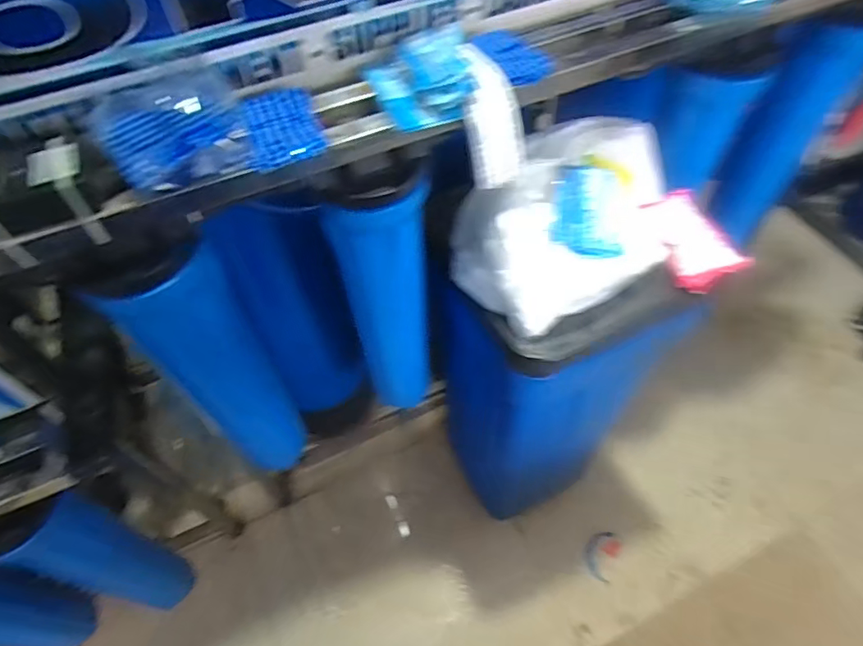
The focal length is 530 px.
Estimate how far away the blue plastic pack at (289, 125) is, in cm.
48.4
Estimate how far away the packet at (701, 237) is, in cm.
68.1
